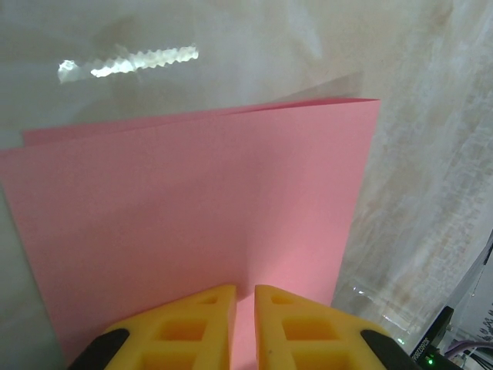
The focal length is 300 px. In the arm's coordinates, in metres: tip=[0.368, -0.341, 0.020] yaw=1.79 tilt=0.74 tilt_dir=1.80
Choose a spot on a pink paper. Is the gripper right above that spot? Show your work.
Pink paper: pixel (135, 220)
Spot straight below the gripper: (241, 295)
Offset right in the picture ≈ -0.027 m
Offset up in the picture ≈ 0.039 m
Picture right, in the arm's axes = (cos(yaw), sin(yaw)) = (cos(1.79), sin(1.79)) = (-0.217, 0.976)
Picture up, in the arm's axes = (-sin(yaw), cos(yaw)) = (-0.976, -0.217)
Move = offset right · picture right + offset up · picture up = -0.027 · (-0.217, 0.976) + 0.039 · (-0.976, -0.217) = (-0.032, -0.035) m
New position = tip + move = (0.368, -0.341) + (-0.032, -0.035) = (0.336, -0.376) m
Distance to move = √((-0.032)² + (-0.035)²) = 0.047 m
Lined up (within 0.02 m)? 0.047 ≥ 0.02, so no
